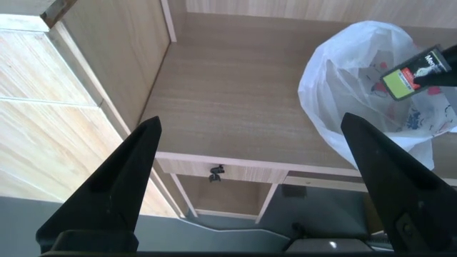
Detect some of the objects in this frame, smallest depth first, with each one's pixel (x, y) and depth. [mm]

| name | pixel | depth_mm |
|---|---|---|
| light wooden cabinet | [221, 78] | 546 |
| white plastic bag | [342, 76] | 550 |

